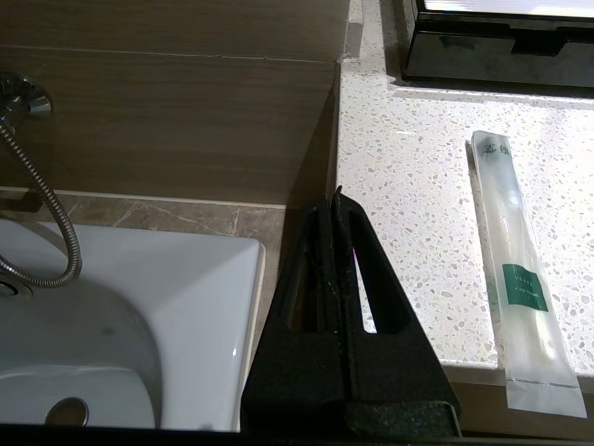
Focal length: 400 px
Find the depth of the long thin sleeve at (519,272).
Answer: Roughly 0.262 m from the viewpoint.
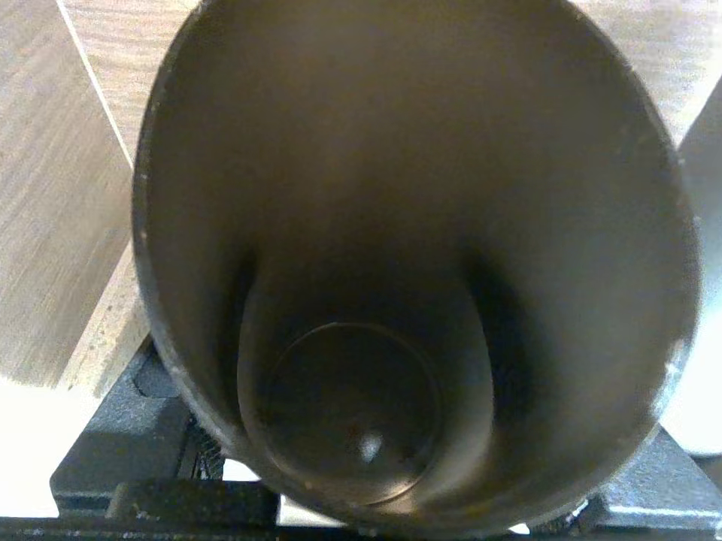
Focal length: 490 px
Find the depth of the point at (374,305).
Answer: Roughly 0.113 m from the viewpoint.
